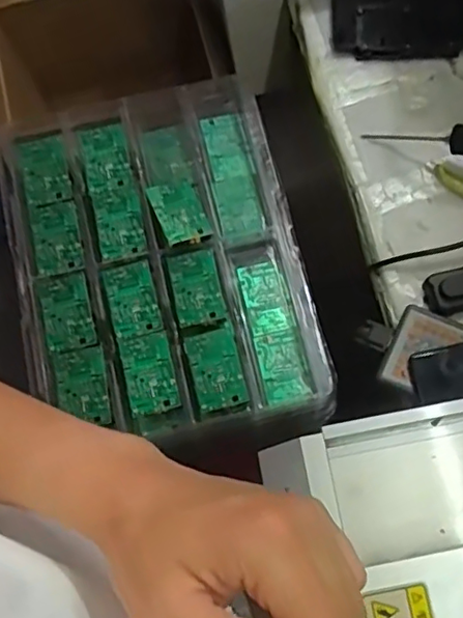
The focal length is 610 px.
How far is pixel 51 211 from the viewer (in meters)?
0.865

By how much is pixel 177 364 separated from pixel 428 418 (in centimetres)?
37.4

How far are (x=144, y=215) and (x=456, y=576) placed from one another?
0.589 metres

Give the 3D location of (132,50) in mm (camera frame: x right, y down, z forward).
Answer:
(-175, -463, 1209)

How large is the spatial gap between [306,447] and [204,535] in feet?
0.953

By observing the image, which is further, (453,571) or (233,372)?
(233,372)

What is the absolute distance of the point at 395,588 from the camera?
430 millimetres

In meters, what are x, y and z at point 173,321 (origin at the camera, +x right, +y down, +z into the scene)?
(-0.072, 0.019, 0.788)

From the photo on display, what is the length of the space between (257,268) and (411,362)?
0.903 feet

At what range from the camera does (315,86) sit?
0.802m

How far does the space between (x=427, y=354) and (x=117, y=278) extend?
0.409m

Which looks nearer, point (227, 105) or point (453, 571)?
point (453, 571)

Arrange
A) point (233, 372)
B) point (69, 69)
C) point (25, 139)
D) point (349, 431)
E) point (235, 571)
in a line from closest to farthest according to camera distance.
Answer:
point (235, 571) < point (349, 431) < point (233, 372) < point (25, 139) < point (69, 69)

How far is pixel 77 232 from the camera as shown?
33.00 inches

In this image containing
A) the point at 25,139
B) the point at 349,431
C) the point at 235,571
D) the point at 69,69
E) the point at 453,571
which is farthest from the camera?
the point at 69,69

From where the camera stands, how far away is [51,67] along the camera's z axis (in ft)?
4.019

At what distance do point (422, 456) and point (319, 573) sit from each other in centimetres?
30.9

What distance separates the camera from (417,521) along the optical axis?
1.537 ft

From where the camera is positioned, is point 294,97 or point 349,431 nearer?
point 349,431

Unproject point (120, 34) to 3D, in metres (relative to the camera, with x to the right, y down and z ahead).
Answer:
(-0.188, -0.471, 1.166)

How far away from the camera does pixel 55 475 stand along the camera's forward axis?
28.3 cm

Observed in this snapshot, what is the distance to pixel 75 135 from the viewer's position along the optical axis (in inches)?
36.00

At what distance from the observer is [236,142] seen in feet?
2.961
